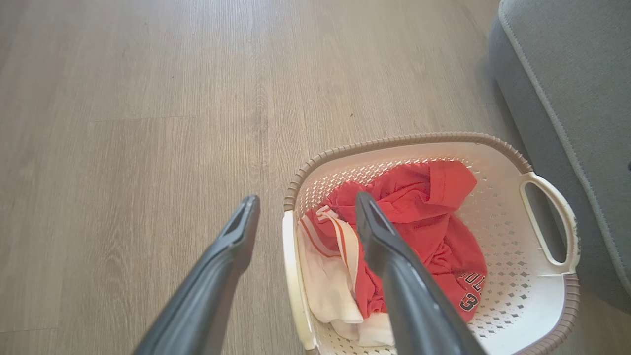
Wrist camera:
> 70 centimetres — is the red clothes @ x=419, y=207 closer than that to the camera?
yes
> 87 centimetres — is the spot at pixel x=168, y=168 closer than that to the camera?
yes
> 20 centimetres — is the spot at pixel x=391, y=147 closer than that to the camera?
no
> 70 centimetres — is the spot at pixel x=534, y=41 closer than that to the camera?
yes
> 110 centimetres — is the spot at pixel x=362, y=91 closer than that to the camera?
yes
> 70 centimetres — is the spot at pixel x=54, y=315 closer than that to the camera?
yes
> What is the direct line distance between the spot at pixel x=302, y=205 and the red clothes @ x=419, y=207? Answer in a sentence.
The 3D distance between the spot at pixel x=302, y=205 and the red clothes @ x=419, y=207 comes to 15.3 centimetres.
